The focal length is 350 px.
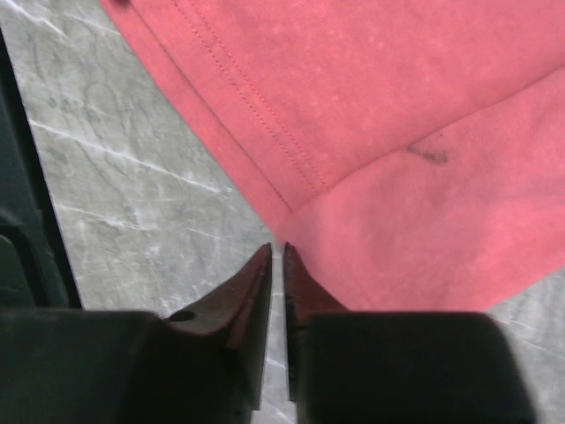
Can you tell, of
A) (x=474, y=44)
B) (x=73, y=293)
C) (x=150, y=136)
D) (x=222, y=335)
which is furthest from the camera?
(x=73, y=293)

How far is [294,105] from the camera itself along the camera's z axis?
5.83 inches

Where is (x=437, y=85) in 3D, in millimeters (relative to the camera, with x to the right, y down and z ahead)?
(61, -52, 143)

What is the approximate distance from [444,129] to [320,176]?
0.06 m

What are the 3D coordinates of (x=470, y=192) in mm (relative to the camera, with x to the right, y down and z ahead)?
(79, -8, 150)

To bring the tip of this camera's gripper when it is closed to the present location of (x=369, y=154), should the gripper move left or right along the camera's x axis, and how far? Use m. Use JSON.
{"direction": "right", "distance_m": 0.041}

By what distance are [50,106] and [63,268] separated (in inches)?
3.42

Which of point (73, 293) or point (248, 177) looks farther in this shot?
point (73, 293)

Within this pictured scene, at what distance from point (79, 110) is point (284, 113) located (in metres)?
0.09

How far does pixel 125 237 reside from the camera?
17.8 centimetres

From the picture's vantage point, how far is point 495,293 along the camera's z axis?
0.548 feet

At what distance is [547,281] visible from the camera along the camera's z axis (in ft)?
0.57

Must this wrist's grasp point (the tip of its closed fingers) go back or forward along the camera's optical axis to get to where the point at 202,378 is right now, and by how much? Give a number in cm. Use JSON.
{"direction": "back", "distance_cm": 9.0}

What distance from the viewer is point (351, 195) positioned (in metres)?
0.15

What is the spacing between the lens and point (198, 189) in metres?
0.17

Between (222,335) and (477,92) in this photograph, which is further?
(477,92)

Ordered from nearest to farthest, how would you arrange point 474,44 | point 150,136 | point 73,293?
point 474,44 → point 150,136 → point 73,293

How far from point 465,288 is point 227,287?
125 millimetres

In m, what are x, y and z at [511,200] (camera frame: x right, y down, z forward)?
(0.098, -0.004, 0.152)

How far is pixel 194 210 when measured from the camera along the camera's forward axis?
0.560ft

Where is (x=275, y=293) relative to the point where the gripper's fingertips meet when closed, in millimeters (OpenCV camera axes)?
(-2, 26, 34)

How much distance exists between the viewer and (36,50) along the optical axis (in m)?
0.15

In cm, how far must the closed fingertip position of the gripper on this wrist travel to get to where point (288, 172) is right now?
3.7

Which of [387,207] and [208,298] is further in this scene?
[387,207]

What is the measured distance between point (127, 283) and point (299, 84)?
0.452 feet

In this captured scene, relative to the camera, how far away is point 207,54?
142 mm
